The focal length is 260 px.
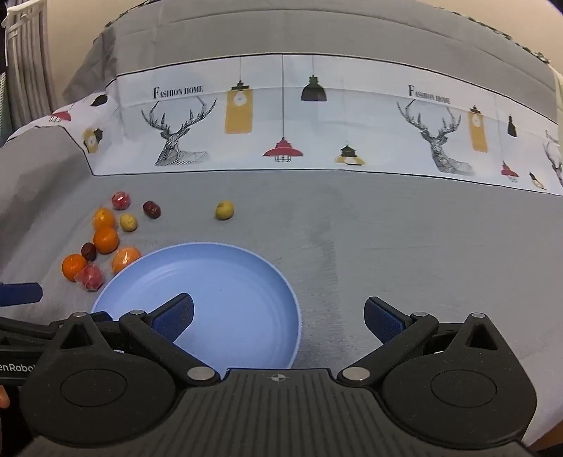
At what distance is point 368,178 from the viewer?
0.452 metres

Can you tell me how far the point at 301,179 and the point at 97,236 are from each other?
33.6 centimetres

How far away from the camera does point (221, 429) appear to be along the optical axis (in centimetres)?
3.9

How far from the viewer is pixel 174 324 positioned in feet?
0.355

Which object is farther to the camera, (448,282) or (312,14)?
(312,14)

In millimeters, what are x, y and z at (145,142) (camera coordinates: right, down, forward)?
(-326, -226, 551)

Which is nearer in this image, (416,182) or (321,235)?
(321,235)

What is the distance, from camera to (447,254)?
30.0 cm

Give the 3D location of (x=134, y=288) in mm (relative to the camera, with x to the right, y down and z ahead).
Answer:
(-151, 55, 241)

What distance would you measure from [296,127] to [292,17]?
28.9 cm

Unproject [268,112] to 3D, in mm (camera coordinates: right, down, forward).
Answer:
(-24, -271, 534)

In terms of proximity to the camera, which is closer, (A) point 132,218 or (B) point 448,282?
(B) point 448,282

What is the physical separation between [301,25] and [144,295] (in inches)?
24.55

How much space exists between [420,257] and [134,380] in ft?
1.077

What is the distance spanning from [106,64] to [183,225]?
63.3cm

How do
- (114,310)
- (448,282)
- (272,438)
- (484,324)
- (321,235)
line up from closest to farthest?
(272,438) < (484,324) < (114,310) < (448,282) < (321,235)

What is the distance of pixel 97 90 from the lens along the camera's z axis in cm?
56.8

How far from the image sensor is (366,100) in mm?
518

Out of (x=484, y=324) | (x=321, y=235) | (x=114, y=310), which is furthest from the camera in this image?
(x=321, y=235)

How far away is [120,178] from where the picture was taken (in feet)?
1.517

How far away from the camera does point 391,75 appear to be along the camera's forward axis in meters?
0.498

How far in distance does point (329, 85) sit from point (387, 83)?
14.3 cm

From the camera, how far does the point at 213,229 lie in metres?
0.351
